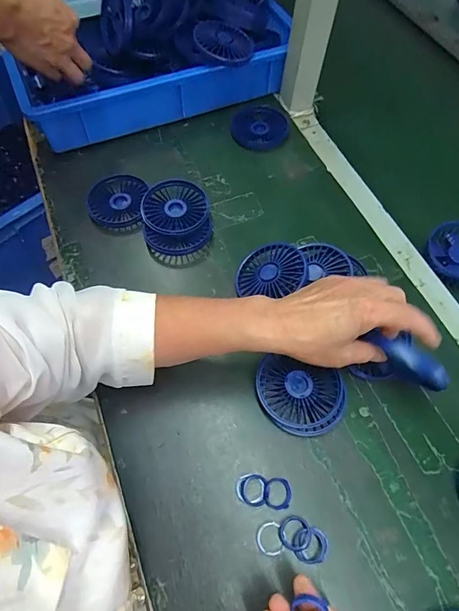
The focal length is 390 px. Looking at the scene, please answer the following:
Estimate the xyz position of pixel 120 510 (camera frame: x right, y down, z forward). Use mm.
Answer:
(-77, 146, 278)

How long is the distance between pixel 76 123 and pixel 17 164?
40.7 cm

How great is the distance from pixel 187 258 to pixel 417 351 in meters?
0.29

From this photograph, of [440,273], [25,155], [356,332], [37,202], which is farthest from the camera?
[25,155]

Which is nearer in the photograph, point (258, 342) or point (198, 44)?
point (258, 342)

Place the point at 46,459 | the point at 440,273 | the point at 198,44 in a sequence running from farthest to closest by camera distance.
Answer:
the point at 198,44
the point at 440,273
the point at 46,459

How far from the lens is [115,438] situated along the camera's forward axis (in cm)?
40.1

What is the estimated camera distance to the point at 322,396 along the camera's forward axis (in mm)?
407

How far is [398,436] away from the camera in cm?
40.1

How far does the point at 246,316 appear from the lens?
33.5 centimetres

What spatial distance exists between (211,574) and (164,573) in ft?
0.14

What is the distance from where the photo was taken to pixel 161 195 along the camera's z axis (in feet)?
1.71

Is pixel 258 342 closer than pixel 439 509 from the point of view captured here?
Yes

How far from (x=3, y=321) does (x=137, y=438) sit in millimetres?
188

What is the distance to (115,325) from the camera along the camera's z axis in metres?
0.34

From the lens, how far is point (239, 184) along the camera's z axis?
22.03 inches

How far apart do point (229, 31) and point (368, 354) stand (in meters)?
0.52

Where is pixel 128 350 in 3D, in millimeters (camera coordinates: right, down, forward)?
(-88, 39, 339)

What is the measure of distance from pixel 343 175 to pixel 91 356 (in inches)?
16.89

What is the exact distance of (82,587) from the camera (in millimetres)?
239

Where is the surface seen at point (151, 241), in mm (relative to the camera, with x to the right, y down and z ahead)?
(-99, -82, 498)

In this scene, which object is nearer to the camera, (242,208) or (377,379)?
(377,379)

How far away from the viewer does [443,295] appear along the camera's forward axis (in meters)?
0.48
